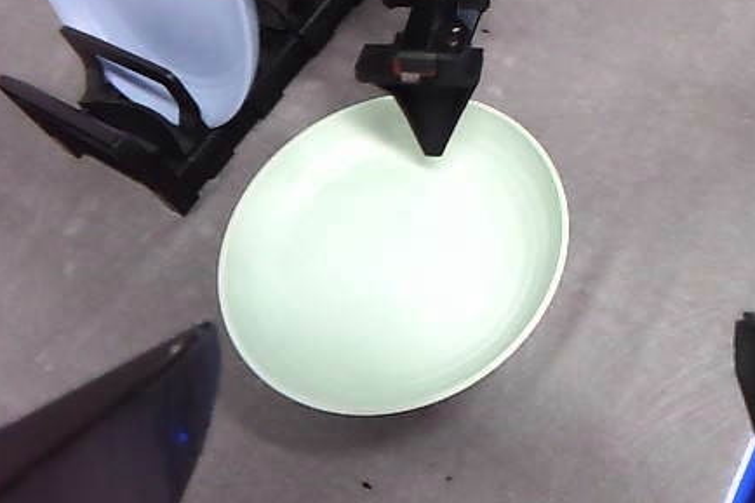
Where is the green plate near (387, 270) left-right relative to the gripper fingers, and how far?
Approximately 5.5 centimetres left.
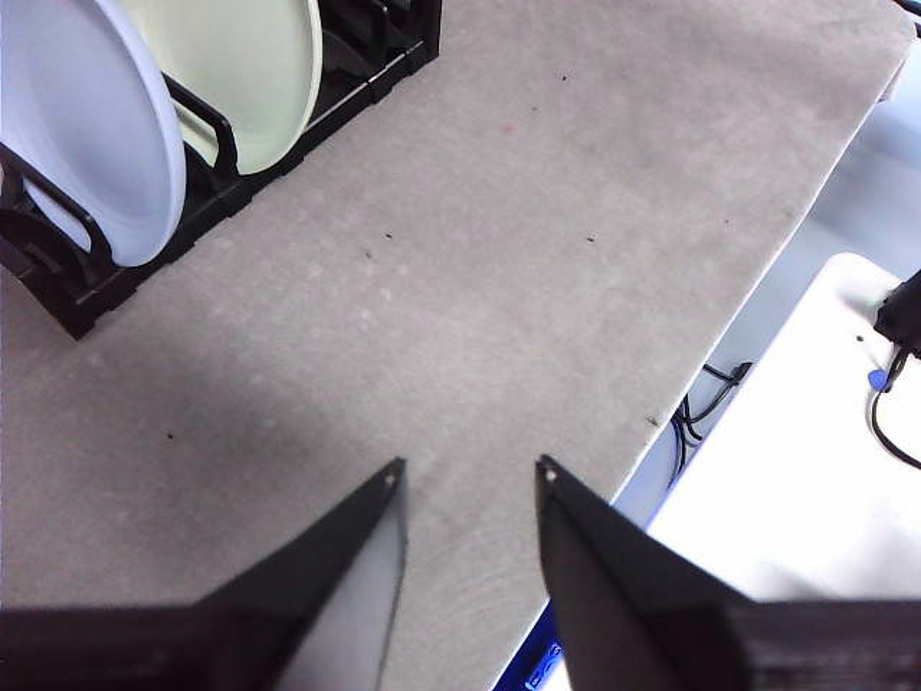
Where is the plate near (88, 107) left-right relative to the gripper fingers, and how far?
Approximately 25.1 centimetres left.
